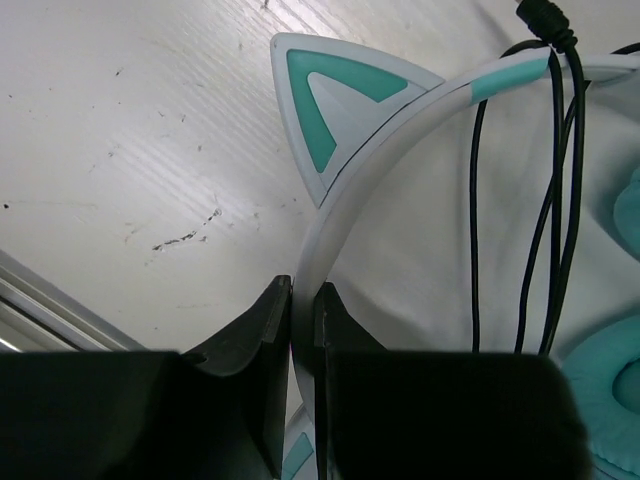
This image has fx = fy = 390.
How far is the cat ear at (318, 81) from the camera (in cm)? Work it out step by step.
Physical span: about 4.1 cm
Edge pixels: (274, 36), (372, 135)
Span in the image = sqrt((372 - 274)^2 + (135 - 36)^2) = 139 px
Distance from the camera = focal length * physical span / span in the image = 390 * 4.1 / 139 = 11.5 cm
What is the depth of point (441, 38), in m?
0.154
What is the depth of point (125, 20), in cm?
15.9
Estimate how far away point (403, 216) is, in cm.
17.8
